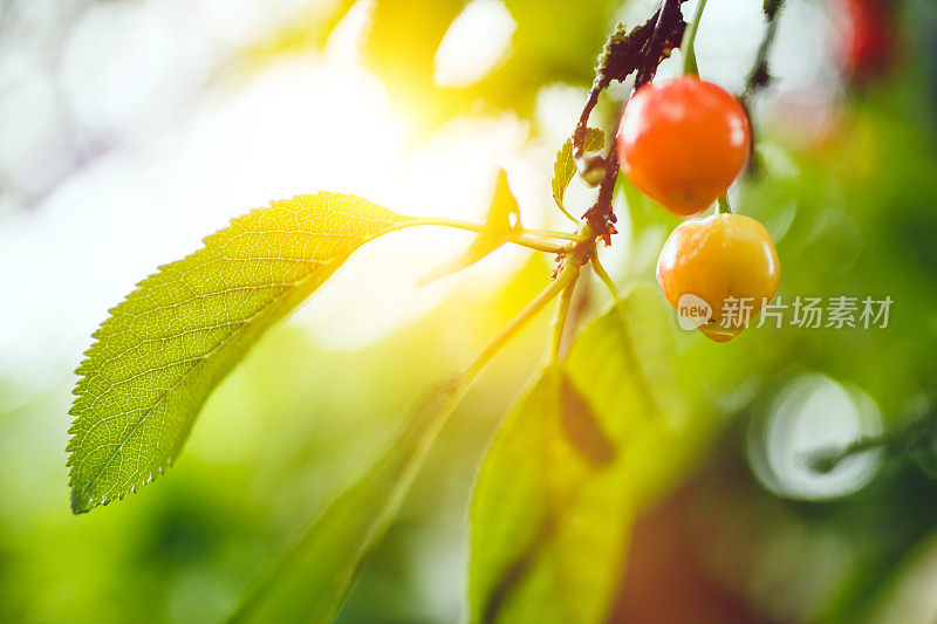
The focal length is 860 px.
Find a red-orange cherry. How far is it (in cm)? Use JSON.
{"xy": [683, 142], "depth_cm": 11.7}
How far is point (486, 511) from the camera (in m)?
0.152
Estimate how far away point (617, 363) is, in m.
0.160
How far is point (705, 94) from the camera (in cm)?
12.0
